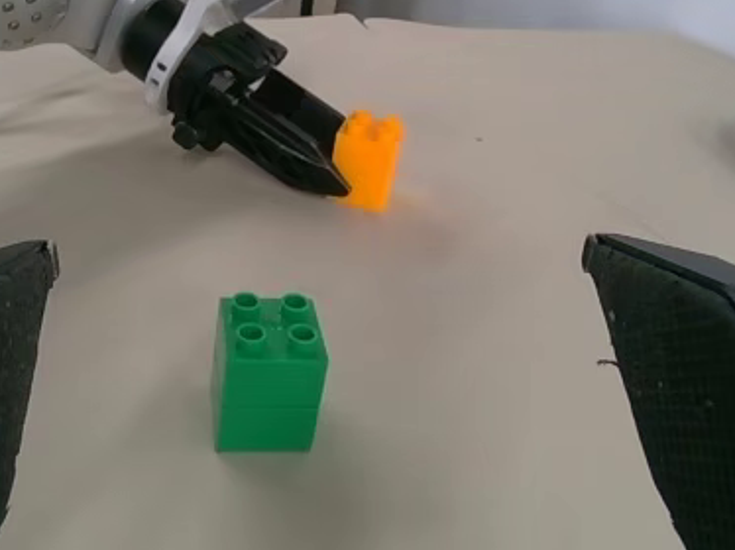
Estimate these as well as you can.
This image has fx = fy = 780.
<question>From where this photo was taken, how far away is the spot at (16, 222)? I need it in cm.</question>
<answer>34 cm</answer>
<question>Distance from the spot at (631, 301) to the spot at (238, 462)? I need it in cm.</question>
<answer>18 cm</answer>
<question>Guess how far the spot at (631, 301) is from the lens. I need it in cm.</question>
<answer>10 cm</answer>
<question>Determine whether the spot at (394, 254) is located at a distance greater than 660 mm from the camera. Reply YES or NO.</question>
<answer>NO</answer>
